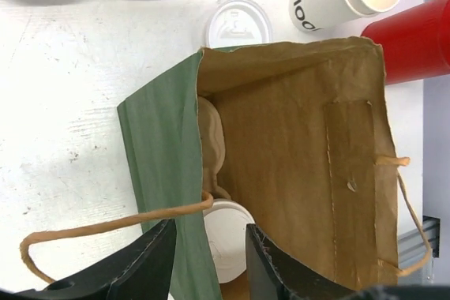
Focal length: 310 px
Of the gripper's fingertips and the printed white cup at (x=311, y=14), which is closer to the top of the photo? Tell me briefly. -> The printed white cup at (x=311, y=14) is nearer the top of the photo than the gripper's fingertips.
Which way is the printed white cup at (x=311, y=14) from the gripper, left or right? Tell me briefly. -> I'd say right.
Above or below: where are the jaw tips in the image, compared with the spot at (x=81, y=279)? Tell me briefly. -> The jaw tips appear above the spot at (x=81, y=279) in the image.
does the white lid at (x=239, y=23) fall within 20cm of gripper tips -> no
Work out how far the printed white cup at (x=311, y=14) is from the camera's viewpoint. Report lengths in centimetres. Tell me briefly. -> Around 41.2cm.
